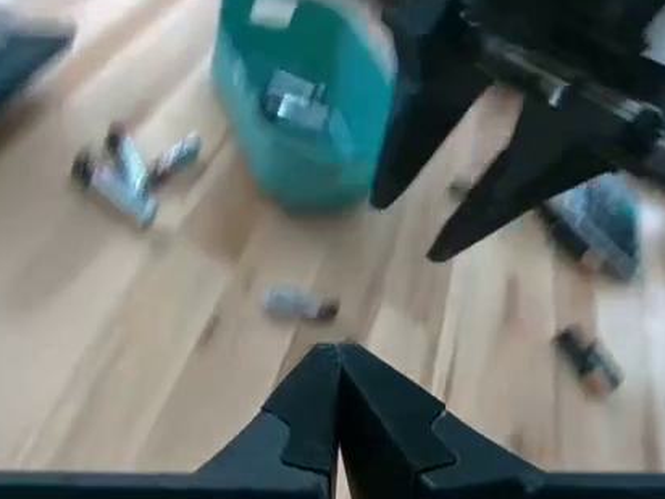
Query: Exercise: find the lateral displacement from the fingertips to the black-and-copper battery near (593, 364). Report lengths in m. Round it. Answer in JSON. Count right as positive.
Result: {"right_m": 0.19}
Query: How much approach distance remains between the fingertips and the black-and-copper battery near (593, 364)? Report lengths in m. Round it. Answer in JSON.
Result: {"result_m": 0.22}
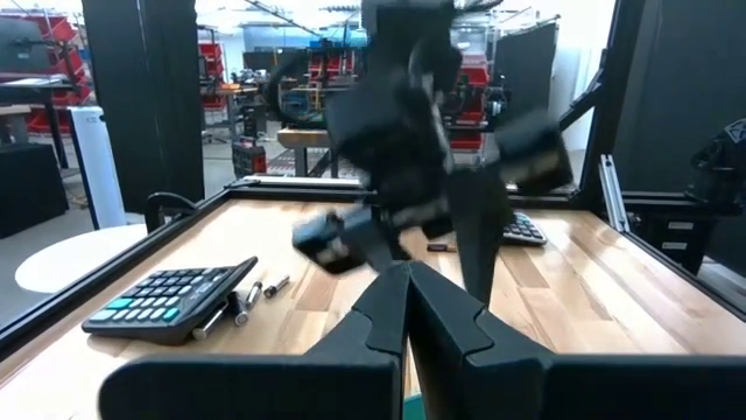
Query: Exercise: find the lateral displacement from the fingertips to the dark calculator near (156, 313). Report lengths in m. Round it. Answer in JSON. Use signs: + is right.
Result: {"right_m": -0.22}
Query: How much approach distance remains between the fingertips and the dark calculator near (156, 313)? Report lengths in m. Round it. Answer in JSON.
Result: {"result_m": 0.21}
